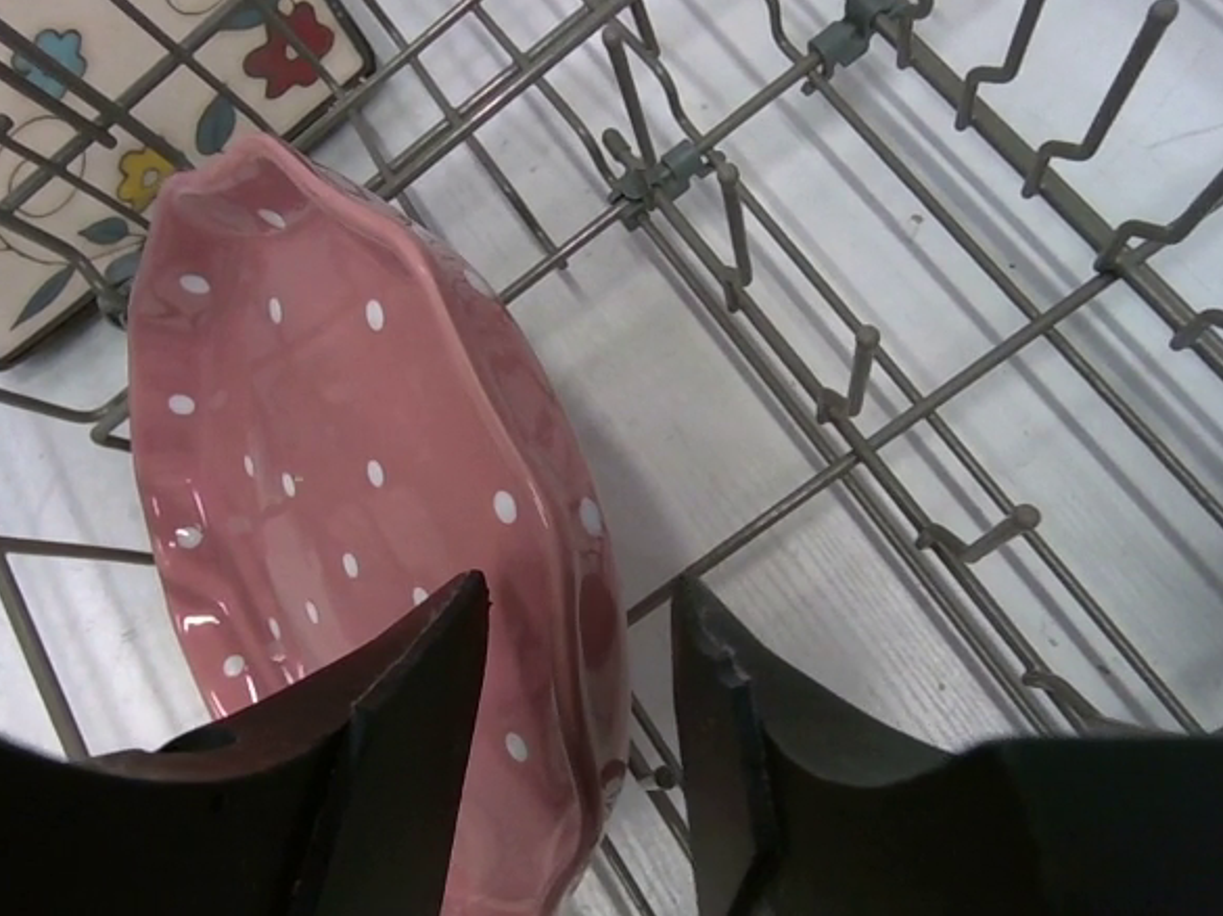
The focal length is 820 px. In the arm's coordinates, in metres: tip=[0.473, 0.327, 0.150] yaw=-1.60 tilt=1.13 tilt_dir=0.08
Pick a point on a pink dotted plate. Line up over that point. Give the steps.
Pink dotted plate: at (354, 438)
Spot straight below the gripper: (578, 592)
Offset right in the picture ≈ -0.056 m
Offset up in the picture ≈ 0.037 m
Picture right, in the arm's axes = (cos(yaw), sin(yaw)) = (cos(-1.60), sin(-1.60)) = (-0.029, -1.000)
Picture up, in the arm's axes = (-sin(yaw), cos(yaw)) = (1.000, -0.029)
Move = offset right · picture right + offset up · picture up = -0.056 · (-0.029, -1.000) + 0.037 · (1.000, -0.029) = (0.039, 0.055) m
New position = tip + move = (0.473, 0.327) + (0.039, 0.055) = (0.512, 0.382) m
Length of the move = √(0.039² + 0.055²) = 0.067 m
Lined up before moving (within 0.02 m)? 0.067 ≥ 0.02, so no
